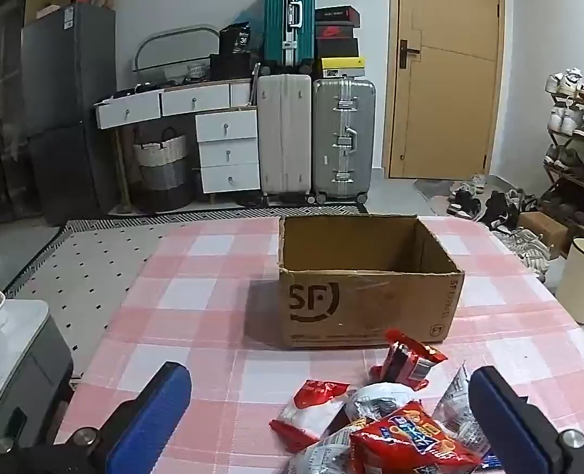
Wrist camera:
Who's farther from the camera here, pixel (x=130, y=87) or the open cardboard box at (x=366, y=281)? pixel (x=130, y=87)
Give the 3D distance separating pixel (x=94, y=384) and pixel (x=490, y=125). 2.91 metres
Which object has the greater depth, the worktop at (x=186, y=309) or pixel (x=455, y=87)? pixel (x=455, y=87)
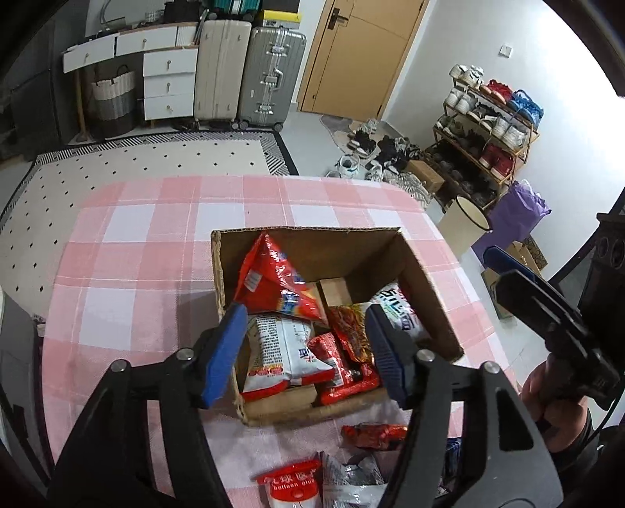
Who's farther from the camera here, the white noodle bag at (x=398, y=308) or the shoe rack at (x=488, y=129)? the shoe rack
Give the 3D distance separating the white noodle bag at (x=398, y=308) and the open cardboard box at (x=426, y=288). 0.04 metres
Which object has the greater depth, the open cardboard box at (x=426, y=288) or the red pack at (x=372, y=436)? the open cardboard box
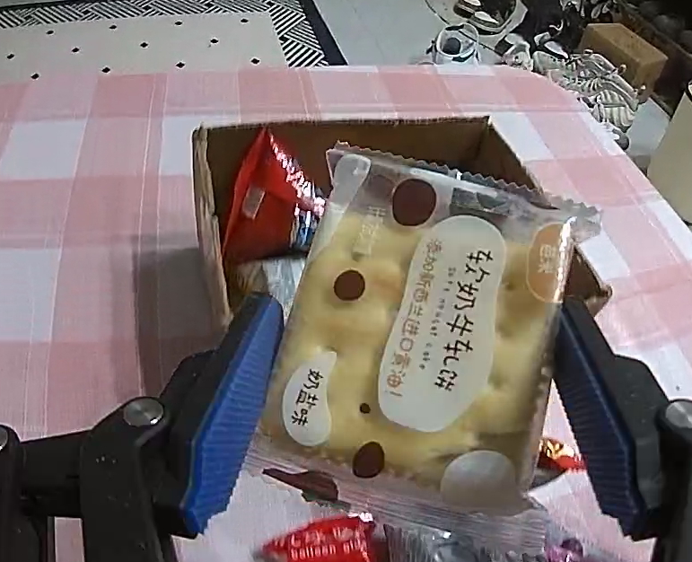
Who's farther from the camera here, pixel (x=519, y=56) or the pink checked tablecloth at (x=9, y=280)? pixel (x=519, y=56)
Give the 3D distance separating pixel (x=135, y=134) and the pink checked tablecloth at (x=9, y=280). 0.18 metres
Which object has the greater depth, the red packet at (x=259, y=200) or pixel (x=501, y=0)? pixel (x=501, y=0)
